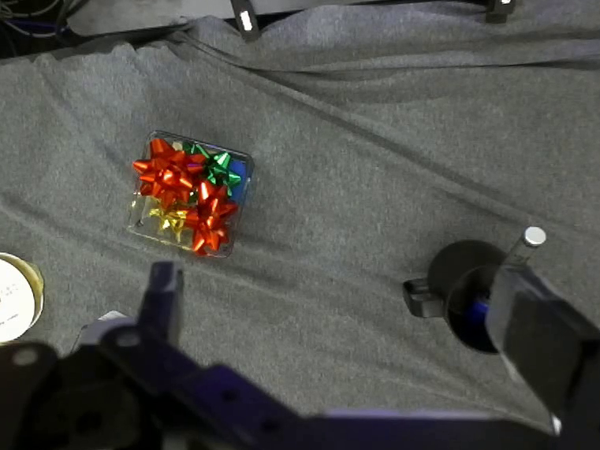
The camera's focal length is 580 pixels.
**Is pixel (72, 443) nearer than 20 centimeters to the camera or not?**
Yep

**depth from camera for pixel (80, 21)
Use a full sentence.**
Judging by eye, pixel (80, 21) is 60.1 centimeters from the camera.

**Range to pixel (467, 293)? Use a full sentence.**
Measured from the camera, pixel (467, 293) is 57.2 centimeters away.

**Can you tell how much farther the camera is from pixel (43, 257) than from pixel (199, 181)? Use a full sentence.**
The distance from the camera to pixel (43, 257) minus the distance to pixel (199, 181) comes out to 10.6 centimeters.

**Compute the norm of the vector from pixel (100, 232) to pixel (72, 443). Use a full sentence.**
The vector from pixel (100, 232) to pixel (72, 443) has a length of 55.7 centimeters.

